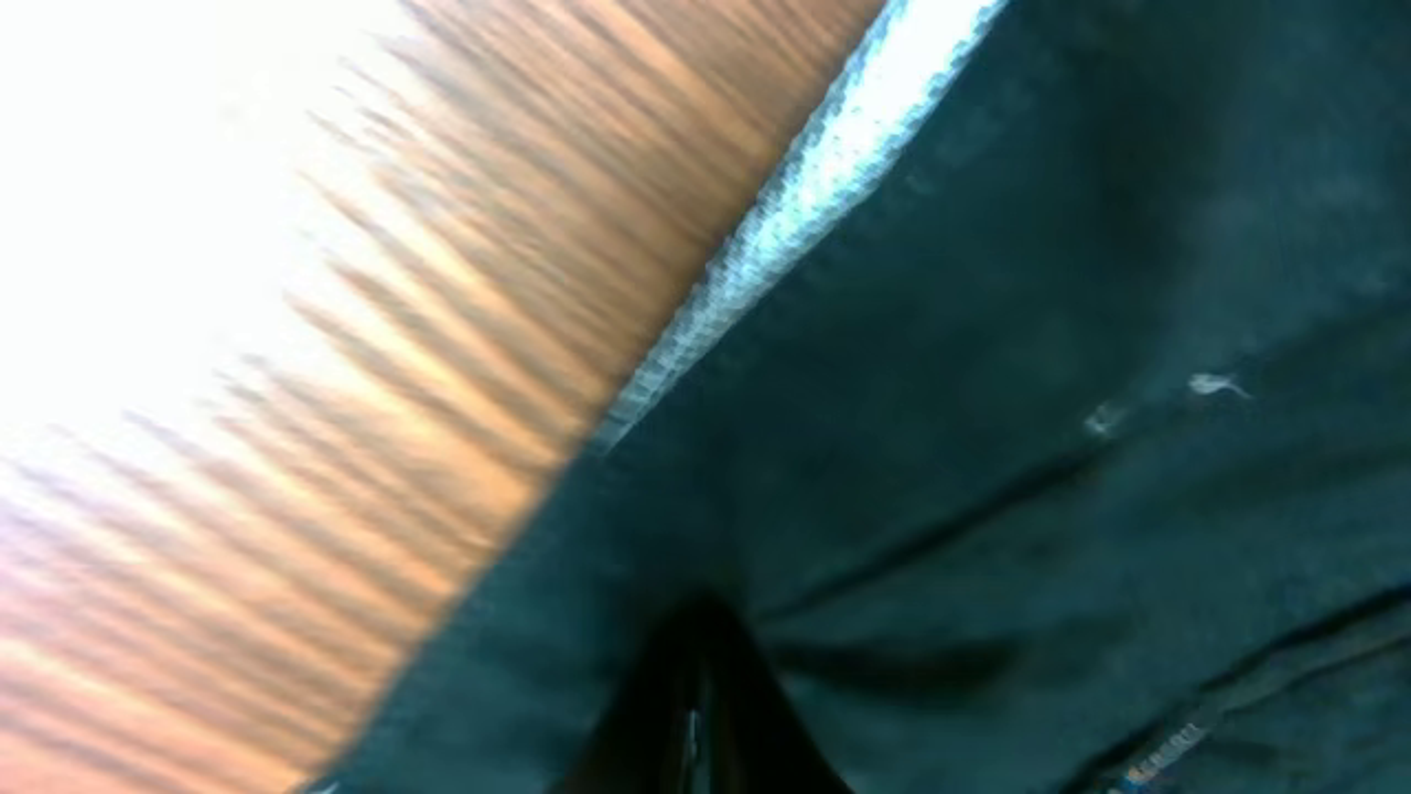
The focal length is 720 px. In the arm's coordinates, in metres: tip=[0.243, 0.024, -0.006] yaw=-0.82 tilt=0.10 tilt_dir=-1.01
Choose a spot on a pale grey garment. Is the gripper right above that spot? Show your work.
Pale grey garment: at (889, 87)
Spot straight below the gripper: (693, 602)
Gap right in the image ~ 0.019 m
Gap up in the image ~ 0.069 m
Image right, in the arm's axes = (cos(yaw), sin(yaw)) = (cos(-0.82), sin(-0.82)) = (0.682, -0.731)
Image up, in the arm's axes = (-sin(yaw), cos(yaw)) = (0.731, 0.682)
Move = gap right * image right + gap up * image up = 0.019 * (0.682, -0.731) + 0.069 * (0.731, 0.682) = (0.063, 0.033) m
Goal = tip + move = (0.243, 0.024) + (0.063, 0.033) = (0.306, 0.057) m
Distance to move = sqrt(0.063**2 + 0.033**2) = 0.071 m
Lined up (within 0.02 m)? 0.071 >= 0.02, so no
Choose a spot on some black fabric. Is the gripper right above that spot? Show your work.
Black fabric: at (1021, 470)
Spot straight below the gripper: (693, 602)
Gap right in the image ~ 0.046 m
Gap up in the image ~ 0.019 m
Image right, in the arm's axes = (cos(yaw), sin(yaw)) = (cos(-0.82), sin(-0.82)) = (0.682, -0.731)
Image up, in the arm's axes = (-sin(yaw), cos(yaw)) = (0.731, 0.682)
Move = gap right * image right + gap up * image up = 0.046 * (0.682, -0.731) + 0.019 * (0.731, 0.682) = (0.045, -0.021) m
Goal = tip + move = (0.243, 0.024) + (0.045, -0.021) = (0.288, 0.003) m
Distance to move = sqrt(0.045**2 + (-0.021)**2) = 0.050 m
Lined up (within 0.02 m)? 0.050 >= 0.02, so no
